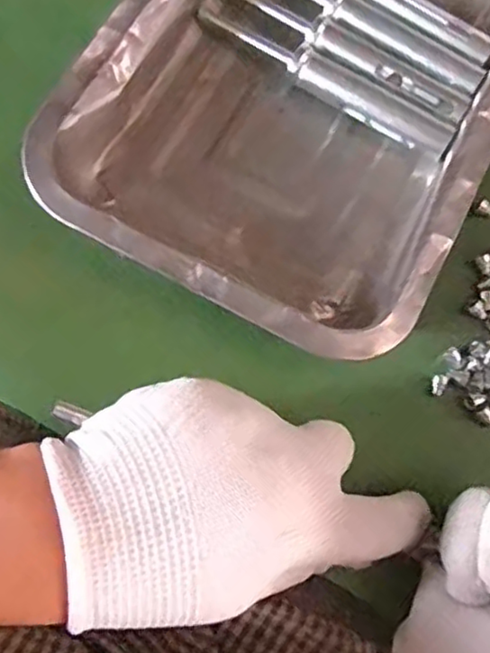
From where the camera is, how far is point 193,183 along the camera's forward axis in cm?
31.3

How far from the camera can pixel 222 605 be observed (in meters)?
0.214

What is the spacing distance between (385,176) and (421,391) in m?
0.109

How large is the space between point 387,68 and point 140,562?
0.838 ft

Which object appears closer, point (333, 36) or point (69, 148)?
point (69, 148)

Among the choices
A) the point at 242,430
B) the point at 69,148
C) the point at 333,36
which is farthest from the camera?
the point at 333,36

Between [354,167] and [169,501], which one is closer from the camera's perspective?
[169,501]

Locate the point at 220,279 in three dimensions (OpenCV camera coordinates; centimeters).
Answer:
(-1.0, -2.0, 27.2)

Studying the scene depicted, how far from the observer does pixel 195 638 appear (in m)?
0.382

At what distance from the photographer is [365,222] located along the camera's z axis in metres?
0.313

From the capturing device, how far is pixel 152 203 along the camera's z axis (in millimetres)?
309

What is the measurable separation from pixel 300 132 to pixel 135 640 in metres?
0.309

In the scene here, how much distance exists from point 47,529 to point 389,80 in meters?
0.256

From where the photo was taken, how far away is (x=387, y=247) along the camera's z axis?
307 mm

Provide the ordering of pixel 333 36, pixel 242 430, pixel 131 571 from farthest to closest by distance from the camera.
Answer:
pixel 333 36 → pixel 242 430 → pixel 131 571

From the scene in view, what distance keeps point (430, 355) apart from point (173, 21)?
20.8cm

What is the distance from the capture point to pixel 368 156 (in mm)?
325

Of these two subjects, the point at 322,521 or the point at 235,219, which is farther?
the point at 235,219

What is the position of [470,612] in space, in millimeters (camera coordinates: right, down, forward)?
(82, 104, 230)

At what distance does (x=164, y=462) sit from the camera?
0.691 ft

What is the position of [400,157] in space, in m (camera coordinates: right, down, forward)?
(0.078, -0.085, 0.322)

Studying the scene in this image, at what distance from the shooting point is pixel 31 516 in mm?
204

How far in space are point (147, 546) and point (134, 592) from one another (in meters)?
0.015
